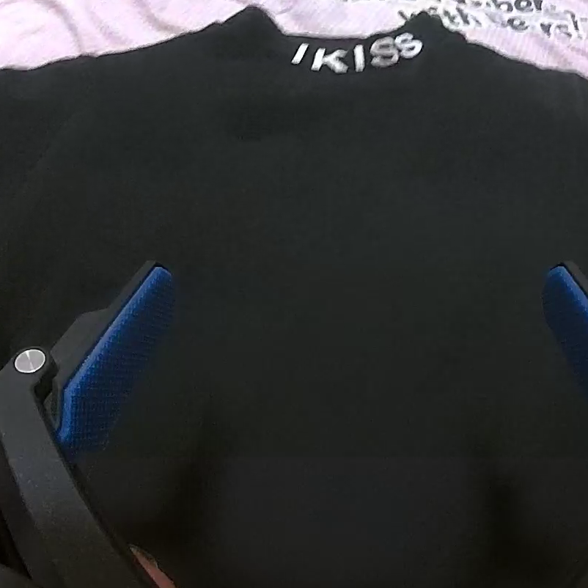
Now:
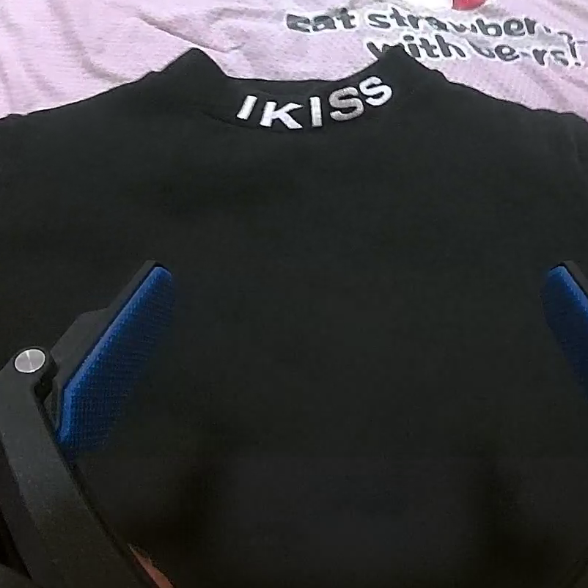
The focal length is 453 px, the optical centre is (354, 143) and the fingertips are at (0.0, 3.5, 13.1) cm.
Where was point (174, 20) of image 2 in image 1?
out of view
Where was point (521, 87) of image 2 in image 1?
[531, 51]
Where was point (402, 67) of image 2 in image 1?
[431, 27]
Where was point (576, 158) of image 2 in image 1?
[582, 112]
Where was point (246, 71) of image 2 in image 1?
[296, 28]
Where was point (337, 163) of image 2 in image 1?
[378, 99]
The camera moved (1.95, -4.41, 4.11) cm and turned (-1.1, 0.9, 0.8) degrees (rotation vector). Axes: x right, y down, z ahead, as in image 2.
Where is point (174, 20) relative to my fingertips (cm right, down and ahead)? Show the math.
Match in image 1: out of view, so can't triangulate
Estimated depth ~ 29.5 cm
Right of the camera ~ -12.8 cm
Down from the camera ~ -8.8 cm
From the fingertips = (right, down, depth) - fingertips = (-12.8, -8.8, 29.5) - (0.0, 3.5, 13.1) = (-12.8, -12.3, 16.4) cm
Would closing now pinch that exact spot? no
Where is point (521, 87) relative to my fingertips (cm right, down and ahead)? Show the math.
Match in image 1: (531, 51)
Lens distortion: too large to triangulate
Estimated depth ~ 31.2 cm
Right of the camera ~ 12.1 cm
Down from the camera ~ -4.1 cm
From the fingertips = (right, down, depth) - fingertips = (12.1, -4.1, 31.2) - (0.0, 3.5, 13.1) = (12.1, -7.6, 18.1) cm
Would closing now pinch that exact spot? no
